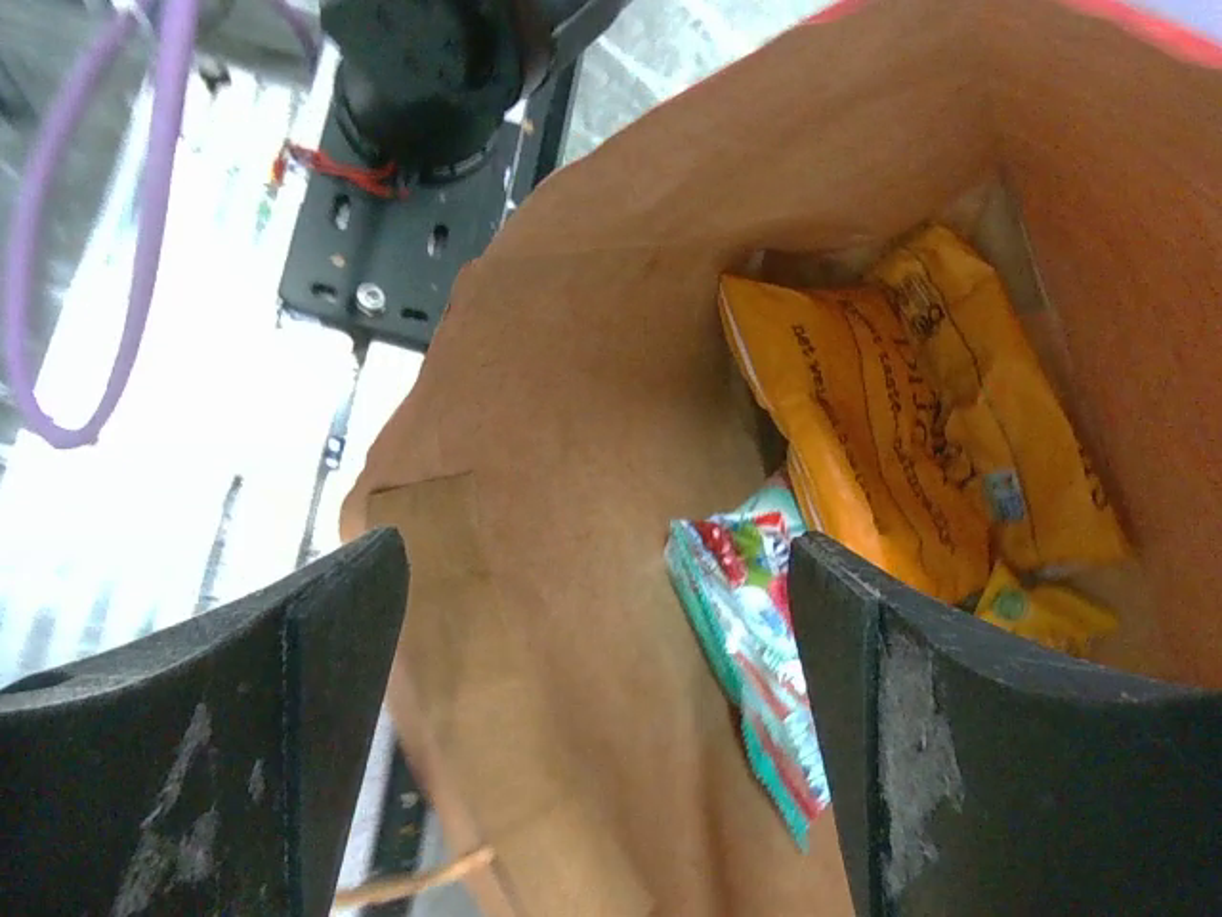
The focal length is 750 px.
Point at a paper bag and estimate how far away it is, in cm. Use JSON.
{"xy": [569, 421], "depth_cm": 28.6}
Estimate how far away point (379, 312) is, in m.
0.300
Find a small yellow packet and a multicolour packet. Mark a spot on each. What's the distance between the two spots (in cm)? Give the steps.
Small yellow packet: pixel (1045, 612), depth: about 33.4 cm
Multicolour packet: pixel (728, 562), depth: about 30.9 cm
Offset in the image plane: about 14.9 cm
Depth offset = 33.4 - 30.9 = 2.5 cm
Distance = sqrt(offset in the image plane^2 + depth offset^2) = sqrt(14.9^2 + 2.5^2) = 15.1 cm
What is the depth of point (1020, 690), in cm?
6.6
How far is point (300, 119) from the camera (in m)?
0.308
